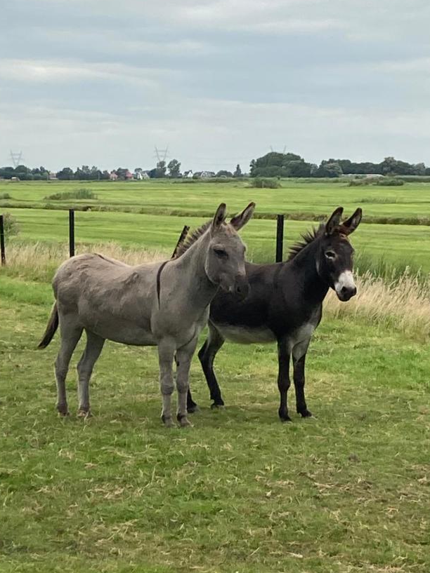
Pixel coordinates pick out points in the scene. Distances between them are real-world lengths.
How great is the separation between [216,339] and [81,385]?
1559 millimetres

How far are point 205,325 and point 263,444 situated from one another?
1285 millimetres

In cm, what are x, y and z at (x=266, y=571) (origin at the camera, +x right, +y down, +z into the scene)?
(29, 159, 441)

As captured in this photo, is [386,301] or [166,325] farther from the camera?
[386,301]

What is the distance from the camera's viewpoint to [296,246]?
828 cm

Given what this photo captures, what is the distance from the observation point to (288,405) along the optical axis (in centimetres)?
849

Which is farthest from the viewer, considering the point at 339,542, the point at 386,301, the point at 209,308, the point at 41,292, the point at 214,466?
the point at 41,292

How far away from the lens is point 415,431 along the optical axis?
743 centimetres

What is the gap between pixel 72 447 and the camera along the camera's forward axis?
6.69 m

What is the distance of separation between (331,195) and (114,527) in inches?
2329

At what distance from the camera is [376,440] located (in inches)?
279

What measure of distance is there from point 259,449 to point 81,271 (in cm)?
258

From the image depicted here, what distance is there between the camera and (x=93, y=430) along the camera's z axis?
7.21 m

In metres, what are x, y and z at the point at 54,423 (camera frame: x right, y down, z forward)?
(-1.51, 1.30, 7.46)

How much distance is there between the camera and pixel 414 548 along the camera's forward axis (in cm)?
477

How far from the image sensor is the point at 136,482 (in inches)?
231

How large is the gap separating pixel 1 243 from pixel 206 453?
1552 cm

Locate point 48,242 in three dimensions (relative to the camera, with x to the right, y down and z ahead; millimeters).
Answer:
(-5972, -1585, 28268)

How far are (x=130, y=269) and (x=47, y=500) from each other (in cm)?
287

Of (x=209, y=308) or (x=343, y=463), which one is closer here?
(x=343, y=463)

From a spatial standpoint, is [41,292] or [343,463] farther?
[41,292]

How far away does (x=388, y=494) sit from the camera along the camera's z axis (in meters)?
5.73

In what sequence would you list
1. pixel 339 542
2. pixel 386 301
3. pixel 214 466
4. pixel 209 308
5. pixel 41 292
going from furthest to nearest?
pixel 41 292 > pixel 386 301 > pixel 209 308 > pixel 214 466 > pixel 339 542
